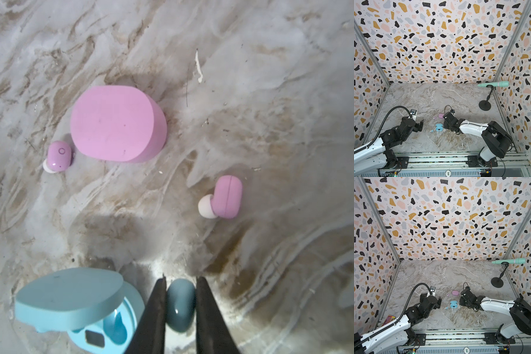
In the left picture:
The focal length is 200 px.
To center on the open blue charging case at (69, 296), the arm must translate left.
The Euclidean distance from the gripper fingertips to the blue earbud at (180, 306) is 1 centimetre.
